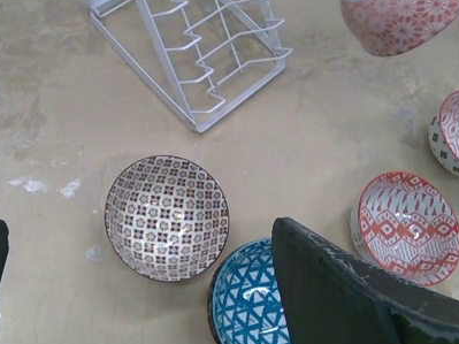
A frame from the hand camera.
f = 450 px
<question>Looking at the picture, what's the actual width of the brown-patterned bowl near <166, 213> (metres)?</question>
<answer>~0.113 metres</answer>
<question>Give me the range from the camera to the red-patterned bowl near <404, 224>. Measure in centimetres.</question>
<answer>~50.3 centimetres</answer>
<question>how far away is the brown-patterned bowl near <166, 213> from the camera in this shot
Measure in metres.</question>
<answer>~0.456 metres</answer>
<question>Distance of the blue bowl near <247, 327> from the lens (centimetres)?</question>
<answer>~41.4 centimetres</answer>
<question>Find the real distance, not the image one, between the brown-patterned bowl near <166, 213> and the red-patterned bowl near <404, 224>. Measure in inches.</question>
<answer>~10.8 inches</answer>
